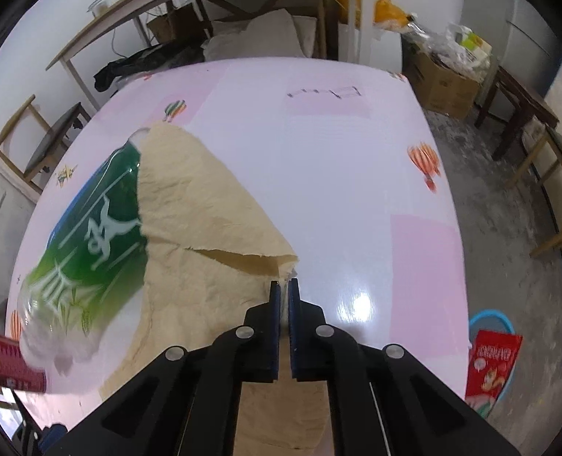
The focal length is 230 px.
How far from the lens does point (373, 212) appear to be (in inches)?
5.78

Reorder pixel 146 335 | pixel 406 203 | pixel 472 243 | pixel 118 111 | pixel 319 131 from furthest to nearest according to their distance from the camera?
pixel 472 243
pixel 118 111
pixel 319 131
pixel 406 203
pixel 146 335

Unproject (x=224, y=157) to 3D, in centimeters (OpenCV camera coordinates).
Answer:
(-5.0, -6.2, 18.8)

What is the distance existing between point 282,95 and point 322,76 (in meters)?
0.07

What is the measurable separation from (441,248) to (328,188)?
3.72 inches

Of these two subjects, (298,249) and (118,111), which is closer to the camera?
(298,249)

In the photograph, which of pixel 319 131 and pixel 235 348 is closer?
pixel 235 348

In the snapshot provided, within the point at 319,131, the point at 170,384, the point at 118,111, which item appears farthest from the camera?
the point at 118,111

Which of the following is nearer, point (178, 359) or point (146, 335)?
point (178, 359)

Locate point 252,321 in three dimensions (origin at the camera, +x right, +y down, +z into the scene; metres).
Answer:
(-0.011, 0.037, 0.084)

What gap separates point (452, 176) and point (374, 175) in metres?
0.84

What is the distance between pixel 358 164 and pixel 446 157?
0.91 m

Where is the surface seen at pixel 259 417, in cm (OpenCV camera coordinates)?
(-1.3, 10.8, 9.5)

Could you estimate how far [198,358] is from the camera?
65 mm

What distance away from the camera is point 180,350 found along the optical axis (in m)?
0.06

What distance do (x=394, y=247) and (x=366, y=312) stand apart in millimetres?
46

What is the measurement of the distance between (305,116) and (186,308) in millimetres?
194

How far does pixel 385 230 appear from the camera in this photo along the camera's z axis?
14.0 cm

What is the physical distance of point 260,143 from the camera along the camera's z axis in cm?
19.0

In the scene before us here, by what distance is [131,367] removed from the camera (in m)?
0.11

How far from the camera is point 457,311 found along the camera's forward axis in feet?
0.36

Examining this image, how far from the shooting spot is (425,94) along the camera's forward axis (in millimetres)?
857

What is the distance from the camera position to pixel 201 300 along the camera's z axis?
0.12m
